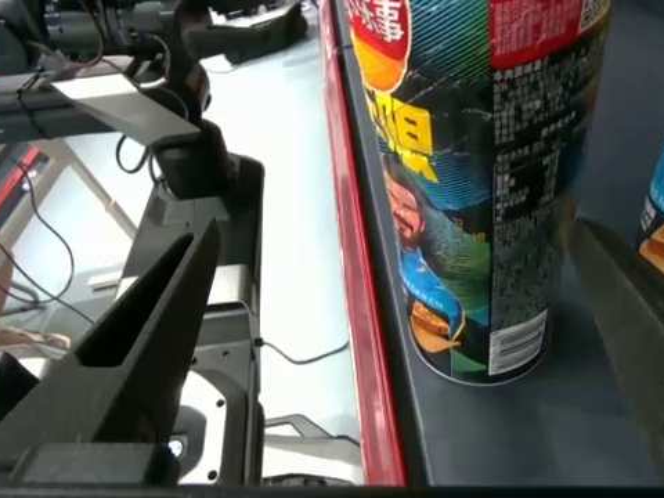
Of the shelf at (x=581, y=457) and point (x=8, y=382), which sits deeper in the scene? Point (x=8, y=382).
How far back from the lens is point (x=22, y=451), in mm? 66 mm.
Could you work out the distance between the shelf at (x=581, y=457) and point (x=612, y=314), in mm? 102 mm.
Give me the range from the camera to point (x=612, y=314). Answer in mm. 99 mm.
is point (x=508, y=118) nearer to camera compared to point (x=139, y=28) Yes.
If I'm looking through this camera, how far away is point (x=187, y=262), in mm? 107 mm.
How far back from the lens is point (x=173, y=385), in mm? 97 mm.
